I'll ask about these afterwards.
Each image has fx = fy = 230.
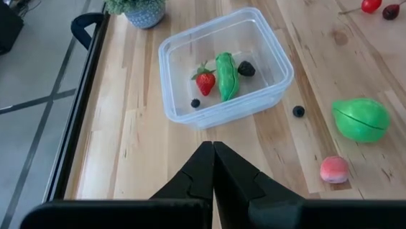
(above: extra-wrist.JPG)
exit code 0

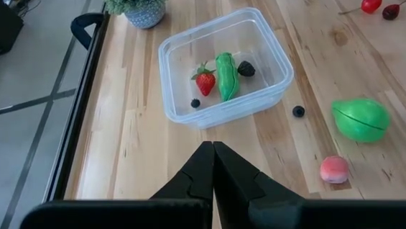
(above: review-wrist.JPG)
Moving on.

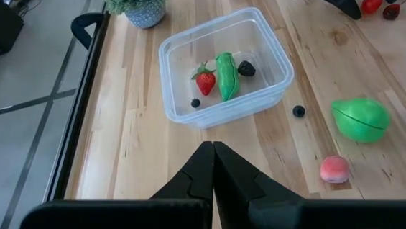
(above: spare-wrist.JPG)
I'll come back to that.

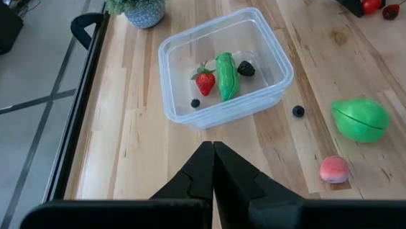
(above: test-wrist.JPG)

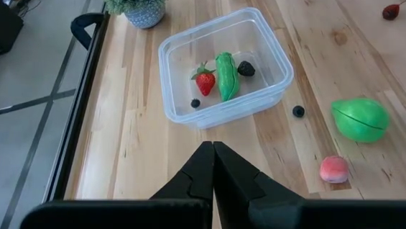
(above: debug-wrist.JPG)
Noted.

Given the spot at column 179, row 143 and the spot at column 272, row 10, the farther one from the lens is the spot at column 272, row 10.
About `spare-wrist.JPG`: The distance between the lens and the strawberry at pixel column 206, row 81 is 14.4 in.
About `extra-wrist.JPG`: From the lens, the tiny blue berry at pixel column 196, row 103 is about 14.5 in away.
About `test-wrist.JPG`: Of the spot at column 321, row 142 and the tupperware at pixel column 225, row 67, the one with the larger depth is the tupperware at pixel column 225, row 67.
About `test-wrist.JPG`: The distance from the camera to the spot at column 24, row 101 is 87.6 in.
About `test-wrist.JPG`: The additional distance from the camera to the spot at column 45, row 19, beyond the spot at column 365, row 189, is 111.7 in.
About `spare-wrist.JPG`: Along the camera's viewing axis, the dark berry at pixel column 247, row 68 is 14.2 in out.
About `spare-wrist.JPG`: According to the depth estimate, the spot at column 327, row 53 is 13.7 in from the camera.
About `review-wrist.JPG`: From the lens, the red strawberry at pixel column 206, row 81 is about 14.4 in away.
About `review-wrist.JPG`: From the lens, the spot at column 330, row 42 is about 14.0 in away.
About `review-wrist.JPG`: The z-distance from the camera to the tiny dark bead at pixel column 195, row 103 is 14.5 in.
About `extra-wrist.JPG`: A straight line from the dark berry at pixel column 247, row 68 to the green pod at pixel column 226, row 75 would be 1.4 in long.
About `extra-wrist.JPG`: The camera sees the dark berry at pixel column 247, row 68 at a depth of 14.2 in.
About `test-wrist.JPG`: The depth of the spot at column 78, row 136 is 16.5 in.
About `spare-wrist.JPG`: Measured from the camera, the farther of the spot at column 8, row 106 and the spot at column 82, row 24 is the spot at column 8, row 106.
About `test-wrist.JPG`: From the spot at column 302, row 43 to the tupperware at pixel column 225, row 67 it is 5.2 in.
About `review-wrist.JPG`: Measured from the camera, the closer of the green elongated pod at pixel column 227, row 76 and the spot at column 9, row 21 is the green elongated pod at pixel column 227, row 76.
